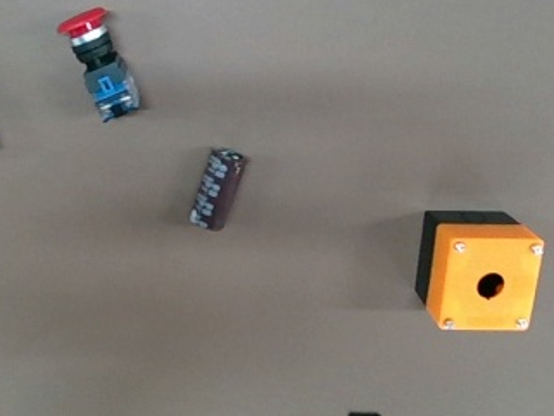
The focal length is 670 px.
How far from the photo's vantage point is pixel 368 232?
577 millimetres

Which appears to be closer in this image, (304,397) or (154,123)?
(154,123)

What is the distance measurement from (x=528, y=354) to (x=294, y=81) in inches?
13.12

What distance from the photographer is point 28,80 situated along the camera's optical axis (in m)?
0.50

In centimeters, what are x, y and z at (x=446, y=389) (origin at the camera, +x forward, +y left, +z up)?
(64.0, -15.4, -16.6)

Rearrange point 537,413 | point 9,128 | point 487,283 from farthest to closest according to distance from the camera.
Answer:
point 537,413
point 487,283
point 9,128

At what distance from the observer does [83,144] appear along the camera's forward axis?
0.52 metres

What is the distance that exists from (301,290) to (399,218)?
104 millimetres

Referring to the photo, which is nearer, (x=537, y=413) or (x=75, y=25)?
(x=75, y=25)

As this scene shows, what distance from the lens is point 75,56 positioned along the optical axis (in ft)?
1.64

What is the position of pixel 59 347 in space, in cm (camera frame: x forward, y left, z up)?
(58.2, 19.4, -12.5)

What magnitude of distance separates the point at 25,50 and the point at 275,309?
301 millimetres

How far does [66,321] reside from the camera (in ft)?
1.88

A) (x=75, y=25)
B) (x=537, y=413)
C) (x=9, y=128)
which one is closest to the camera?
(x=75, y=25)

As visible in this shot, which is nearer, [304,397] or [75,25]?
[75,25]

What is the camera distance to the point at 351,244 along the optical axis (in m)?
0.58

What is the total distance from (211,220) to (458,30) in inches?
9.47

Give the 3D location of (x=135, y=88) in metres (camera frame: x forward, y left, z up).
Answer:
(0.507, 0.110, 0.092)

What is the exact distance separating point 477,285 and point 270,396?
0.21 metres

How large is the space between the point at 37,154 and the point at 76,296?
13.0 cm

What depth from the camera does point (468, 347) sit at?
62.7cm

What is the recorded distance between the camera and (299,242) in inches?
22.56

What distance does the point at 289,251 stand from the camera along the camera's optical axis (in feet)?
1.89
